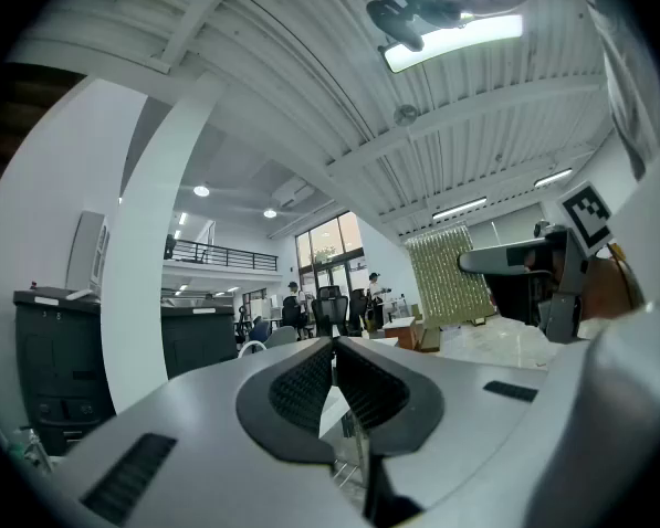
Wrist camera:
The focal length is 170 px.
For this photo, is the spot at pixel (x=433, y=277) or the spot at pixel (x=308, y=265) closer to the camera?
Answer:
spot at pixel (x=433, y=277)
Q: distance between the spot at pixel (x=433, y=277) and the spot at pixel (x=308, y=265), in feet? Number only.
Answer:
23.3
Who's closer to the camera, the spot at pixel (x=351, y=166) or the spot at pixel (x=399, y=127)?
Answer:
spot at pixel (x=399, y=127)
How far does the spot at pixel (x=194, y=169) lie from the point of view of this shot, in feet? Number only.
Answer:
12.4
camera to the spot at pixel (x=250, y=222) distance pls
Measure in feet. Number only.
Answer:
22.3
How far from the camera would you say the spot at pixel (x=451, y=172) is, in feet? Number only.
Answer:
7.2
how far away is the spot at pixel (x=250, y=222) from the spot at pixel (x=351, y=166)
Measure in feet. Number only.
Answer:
20.6
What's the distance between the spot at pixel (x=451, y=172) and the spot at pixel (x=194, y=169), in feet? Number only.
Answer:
21.3
